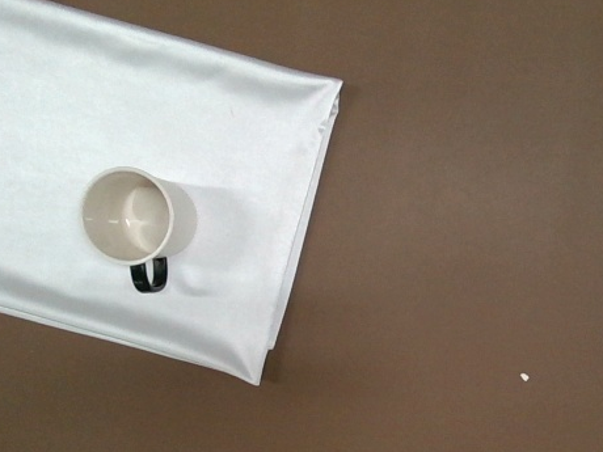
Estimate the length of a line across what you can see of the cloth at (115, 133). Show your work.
True size ≈ 34.9 cm
Edge pixels: (62, 328), (144, 29)
Size in pixels = √((144 - 62)² + (328 - 29)²) = 310 px
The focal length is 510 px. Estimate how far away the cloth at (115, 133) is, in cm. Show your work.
Depth = focal length × true size / size in pixels = 510 × 34.9 / 310 = 57.4 cm
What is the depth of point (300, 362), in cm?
58.9
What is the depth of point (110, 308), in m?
0.579
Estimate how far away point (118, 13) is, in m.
0.556
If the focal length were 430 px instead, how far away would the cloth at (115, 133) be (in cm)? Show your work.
Depth = focal length × true size / size in pixels = 430 × 34.9 / 310 = 48.4 cm
